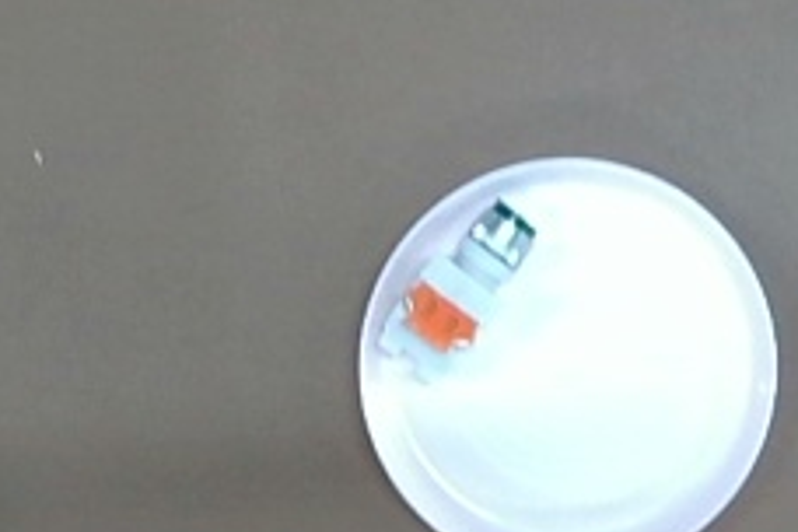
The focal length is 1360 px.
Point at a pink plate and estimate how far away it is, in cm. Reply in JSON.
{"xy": [617, 442], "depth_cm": 61.8}
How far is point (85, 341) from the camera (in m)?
0.621
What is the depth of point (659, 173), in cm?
61.3
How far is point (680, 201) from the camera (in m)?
0.600
